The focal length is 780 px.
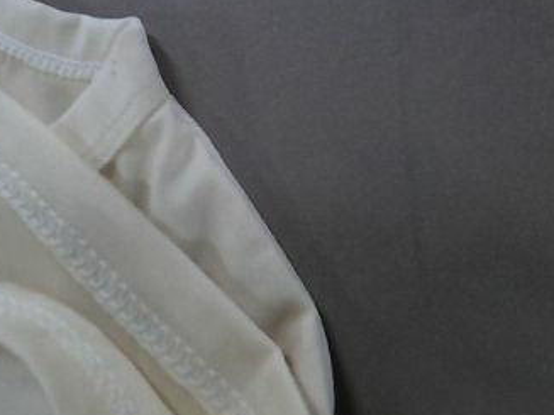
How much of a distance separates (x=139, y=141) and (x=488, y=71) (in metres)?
0.08

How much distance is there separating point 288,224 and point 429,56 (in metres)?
0.05

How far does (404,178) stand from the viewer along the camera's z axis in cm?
17.2

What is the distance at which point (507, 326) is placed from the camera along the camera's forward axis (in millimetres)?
166

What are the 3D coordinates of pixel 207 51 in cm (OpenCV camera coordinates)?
(-1.7, -3.7, 18.5)

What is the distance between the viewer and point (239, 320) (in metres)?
0.18

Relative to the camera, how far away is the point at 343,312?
0.17m

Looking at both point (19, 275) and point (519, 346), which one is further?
point (19, 275)

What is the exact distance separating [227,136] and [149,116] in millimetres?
19

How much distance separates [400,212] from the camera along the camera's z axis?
17.2cm

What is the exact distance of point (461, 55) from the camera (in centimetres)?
17.0

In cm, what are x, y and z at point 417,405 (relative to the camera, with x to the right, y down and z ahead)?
(2.9, 4.2, 17.0)

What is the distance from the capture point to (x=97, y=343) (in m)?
0.18

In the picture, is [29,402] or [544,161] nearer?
[544,161]

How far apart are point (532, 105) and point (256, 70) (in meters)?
0.06

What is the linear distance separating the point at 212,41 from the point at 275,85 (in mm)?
19

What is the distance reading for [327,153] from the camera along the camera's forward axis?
6.96 inches

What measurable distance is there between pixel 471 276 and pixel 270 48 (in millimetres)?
68

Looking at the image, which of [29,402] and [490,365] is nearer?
[490,365]

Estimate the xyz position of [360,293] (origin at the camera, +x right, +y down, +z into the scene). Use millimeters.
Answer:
(18, 19, 174)

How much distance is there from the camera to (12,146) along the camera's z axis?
0.19 meters
